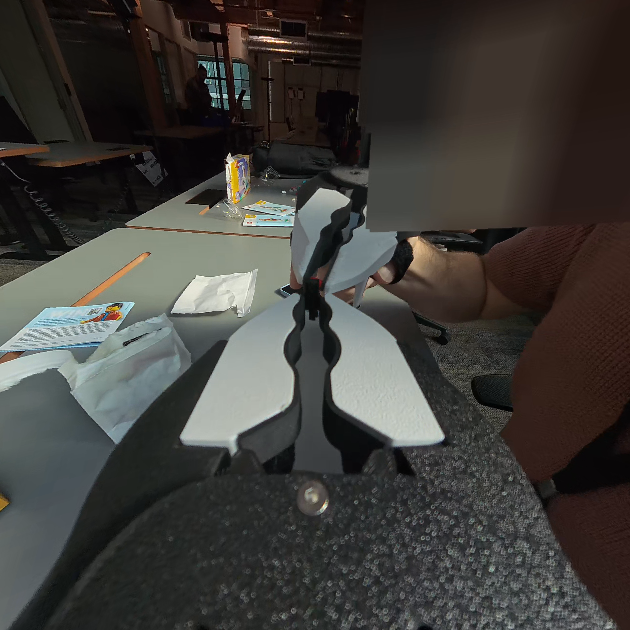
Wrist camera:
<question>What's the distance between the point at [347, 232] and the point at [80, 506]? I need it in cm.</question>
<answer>31.8 cm.</answer>
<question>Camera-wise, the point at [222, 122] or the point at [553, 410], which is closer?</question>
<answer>The point at [553, 410].</answer>
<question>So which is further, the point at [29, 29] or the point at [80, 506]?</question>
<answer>The point at [29, 29].</answer>
